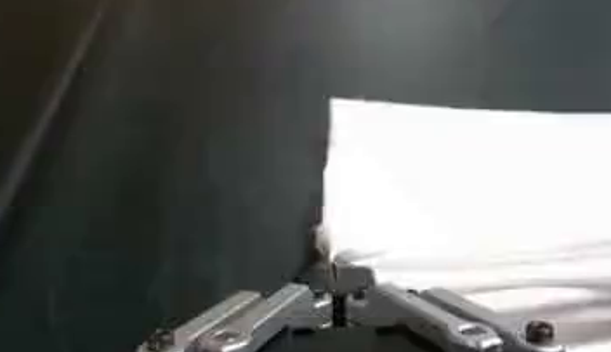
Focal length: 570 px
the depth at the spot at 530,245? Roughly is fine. 25 cm
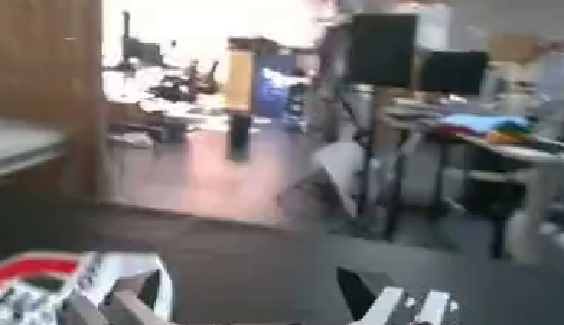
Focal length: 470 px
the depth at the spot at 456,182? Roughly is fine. 440 cm
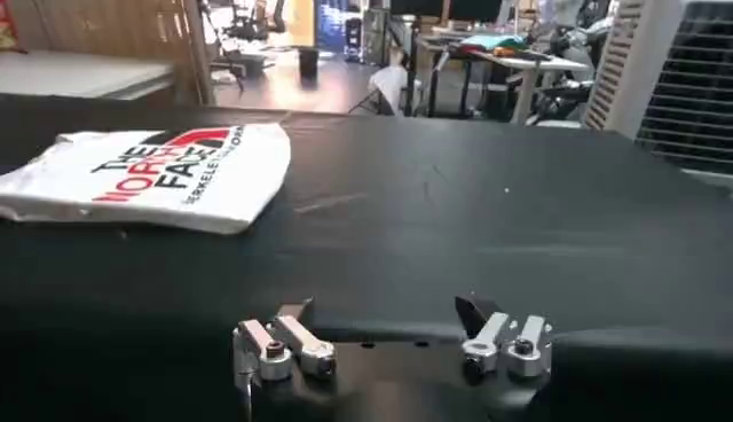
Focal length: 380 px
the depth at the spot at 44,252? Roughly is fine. 33 cm
